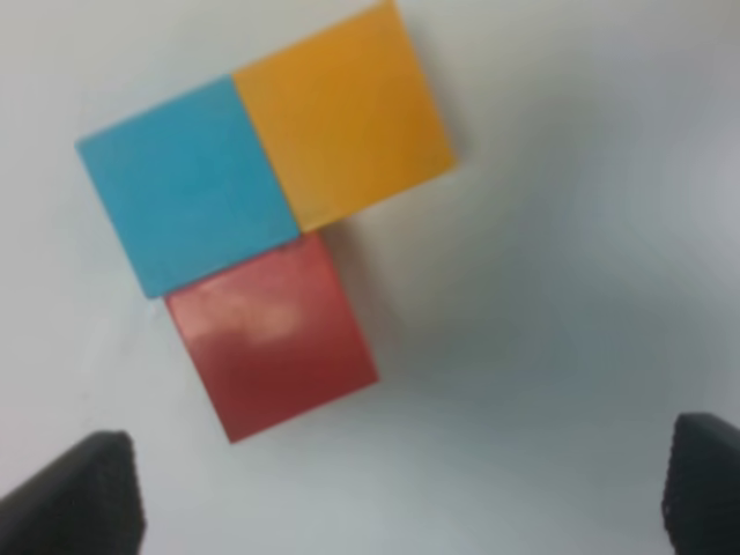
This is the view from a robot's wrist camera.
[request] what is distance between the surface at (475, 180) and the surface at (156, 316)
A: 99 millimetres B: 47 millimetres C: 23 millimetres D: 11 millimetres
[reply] A
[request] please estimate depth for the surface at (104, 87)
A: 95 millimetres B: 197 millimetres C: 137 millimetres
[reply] B
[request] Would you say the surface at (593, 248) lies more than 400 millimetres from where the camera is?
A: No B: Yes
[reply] A
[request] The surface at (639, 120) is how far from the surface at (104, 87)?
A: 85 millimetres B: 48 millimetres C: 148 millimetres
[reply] C
